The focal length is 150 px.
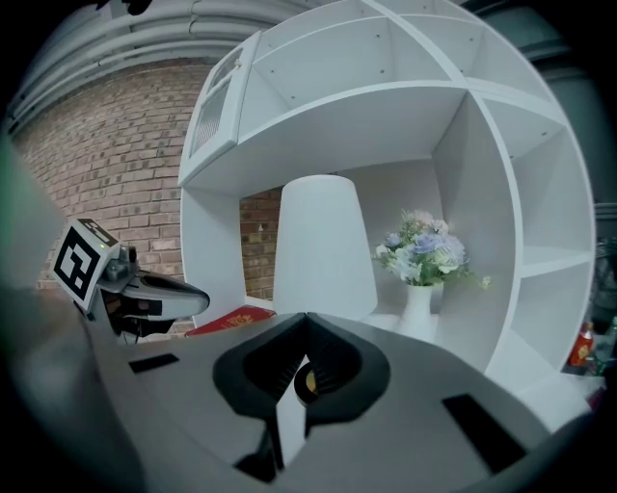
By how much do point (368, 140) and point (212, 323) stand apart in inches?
26.56

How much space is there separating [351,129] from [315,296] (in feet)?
0.933

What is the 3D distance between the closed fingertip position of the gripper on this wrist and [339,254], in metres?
0.077

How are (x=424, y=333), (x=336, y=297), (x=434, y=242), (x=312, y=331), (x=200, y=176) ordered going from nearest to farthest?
(x=312, y=331) < (x=336, y=297) < (x=434, y=242) < (x=424, y=333) < (x=200, y=176)

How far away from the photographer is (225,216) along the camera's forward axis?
0.514 metres

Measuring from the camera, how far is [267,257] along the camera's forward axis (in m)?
0.736

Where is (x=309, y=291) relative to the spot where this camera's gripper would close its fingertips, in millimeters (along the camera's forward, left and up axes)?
(49, -8, 1)

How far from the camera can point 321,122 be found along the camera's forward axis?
20.4 cm

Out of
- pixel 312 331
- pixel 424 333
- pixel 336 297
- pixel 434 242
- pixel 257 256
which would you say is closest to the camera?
pixel 312 331

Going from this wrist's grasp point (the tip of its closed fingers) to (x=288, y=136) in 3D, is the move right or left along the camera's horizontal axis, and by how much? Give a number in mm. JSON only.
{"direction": "left", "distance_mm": 32}

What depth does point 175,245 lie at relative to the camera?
0.528 metres

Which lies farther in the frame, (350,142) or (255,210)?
(255,210)

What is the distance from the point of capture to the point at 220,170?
0.327 meters

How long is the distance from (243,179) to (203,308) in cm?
38.3

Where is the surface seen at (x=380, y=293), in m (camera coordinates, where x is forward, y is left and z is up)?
(0.741, -0.395, -0.274)

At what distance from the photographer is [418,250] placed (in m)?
0.204

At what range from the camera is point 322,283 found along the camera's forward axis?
154mm

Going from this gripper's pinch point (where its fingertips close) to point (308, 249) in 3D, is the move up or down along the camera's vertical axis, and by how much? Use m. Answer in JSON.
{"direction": "up", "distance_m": 0.047}

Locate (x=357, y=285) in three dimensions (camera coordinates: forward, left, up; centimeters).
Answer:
(15.8, -5.4, -4.7)

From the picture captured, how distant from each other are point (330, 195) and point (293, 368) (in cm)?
16.9

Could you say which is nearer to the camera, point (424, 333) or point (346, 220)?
point (346, 220)

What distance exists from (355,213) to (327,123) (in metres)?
0.174

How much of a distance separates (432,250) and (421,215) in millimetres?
128

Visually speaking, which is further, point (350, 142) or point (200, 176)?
point (200, 176)

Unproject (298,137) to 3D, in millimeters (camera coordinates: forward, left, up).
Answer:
(240, 21, 204)

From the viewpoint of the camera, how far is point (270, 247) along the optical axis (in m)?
0.746

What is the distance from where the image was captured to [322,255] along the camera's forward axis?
0.157 meters
